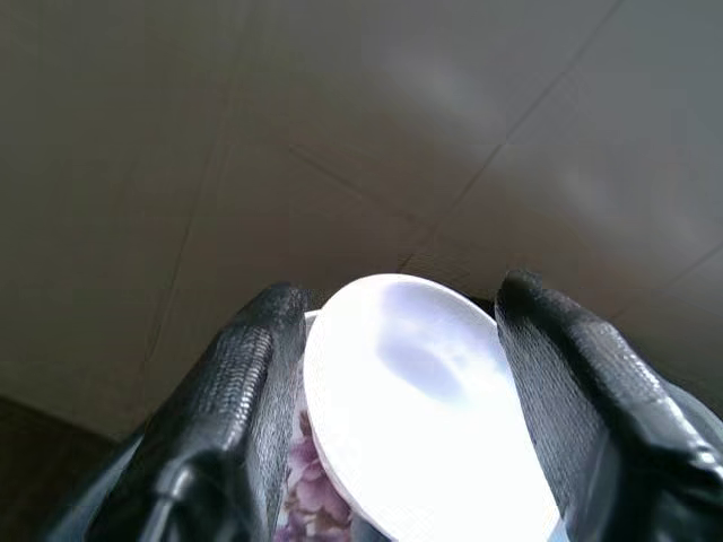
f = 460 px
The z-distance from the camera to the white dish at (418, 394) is 27.4 centimetres.
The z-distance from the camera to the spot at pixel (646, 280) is 39.3 centimetres.
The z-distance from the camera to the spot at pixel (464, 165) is 34.2 centimetres.
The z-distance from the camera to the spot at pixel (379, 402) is 25.9 centimetres.
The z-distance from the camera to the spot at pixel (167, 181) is 39.8 centimetres.
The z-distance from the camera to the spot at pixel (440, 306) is 29.2 centimetres.
